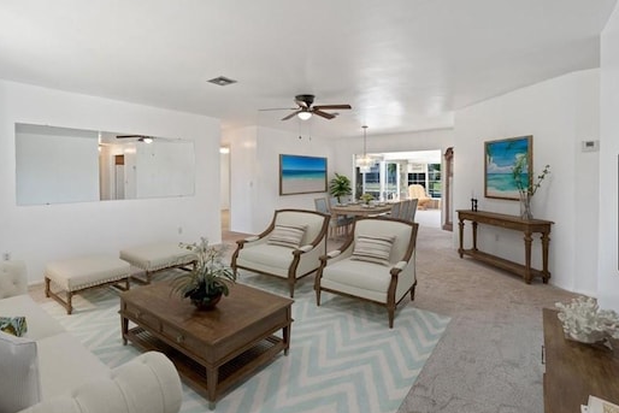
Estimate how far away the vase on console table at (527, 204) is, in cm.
439.5
